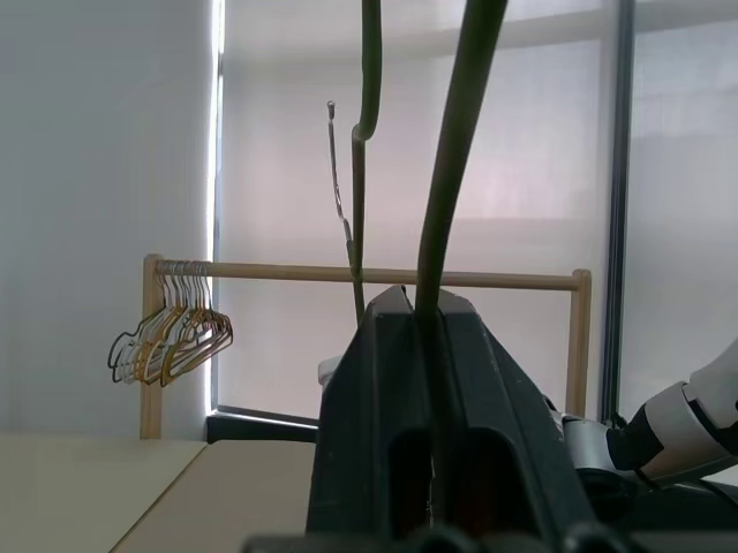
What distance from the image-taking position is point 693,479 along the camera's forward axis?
1.230ft

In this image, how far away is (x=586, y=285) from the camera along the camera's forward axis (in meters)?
0.799

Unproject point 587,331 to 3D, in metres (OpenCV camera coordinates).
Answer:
(0.382, 0.096, 0.789)

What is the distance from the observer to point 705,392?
35.9 cm

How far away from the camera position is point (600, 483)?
1.282 ft

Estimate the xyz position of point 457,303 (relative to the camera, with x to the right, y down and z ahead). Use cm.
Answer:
(1.5, 0.5, 7.7)

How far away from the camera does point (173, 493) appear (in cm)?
66.8

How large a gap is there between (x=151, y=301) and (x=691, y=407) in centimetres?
83.1

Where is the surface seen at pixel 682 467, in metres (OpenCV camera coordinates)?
(0.257, 0.157, 0.368)

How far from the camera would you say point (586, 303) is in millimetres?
795

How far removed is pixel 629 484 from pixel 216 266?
0.720 meters

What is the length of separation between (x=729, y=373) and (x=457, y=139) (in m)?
0.405

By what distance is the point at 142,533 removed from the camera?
1.846ft

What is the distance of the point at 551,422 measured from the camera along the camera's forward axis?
0.221ft

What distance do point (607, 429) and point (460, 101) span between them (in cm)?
47.2

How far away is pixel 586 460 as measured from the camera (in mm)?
401

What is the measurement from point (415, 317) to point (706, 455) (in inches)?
15.97
